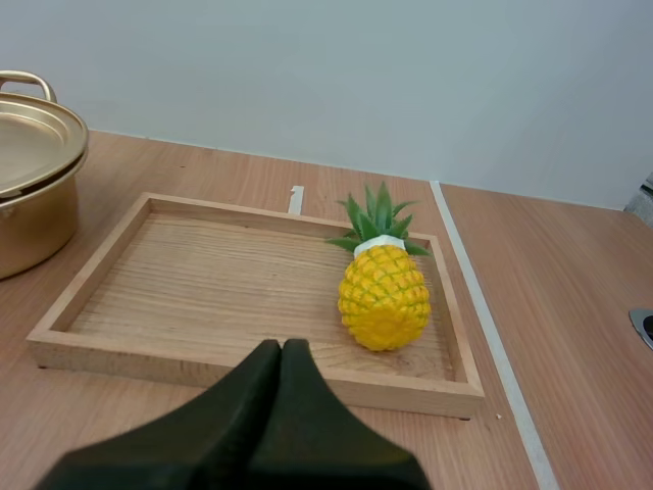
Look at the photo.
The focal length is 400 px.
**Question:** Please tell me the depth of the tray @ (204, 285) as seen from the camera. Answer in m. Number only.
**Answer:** 0.29

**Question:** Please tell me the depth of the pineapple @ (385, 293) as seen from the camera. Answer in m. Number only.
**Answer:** 0.23

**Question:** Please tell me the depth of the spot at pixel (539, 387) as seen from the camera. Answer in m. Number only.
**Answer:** 0.28

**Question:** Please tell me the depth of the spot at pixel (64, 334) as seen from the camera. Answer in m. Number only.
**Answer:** 0.22

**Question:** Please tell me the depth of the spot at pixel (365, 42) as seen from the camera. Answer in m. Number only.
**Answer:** 0.40

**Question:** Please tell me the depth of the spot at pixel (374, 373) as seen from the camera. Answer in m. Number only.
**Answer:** 0.25

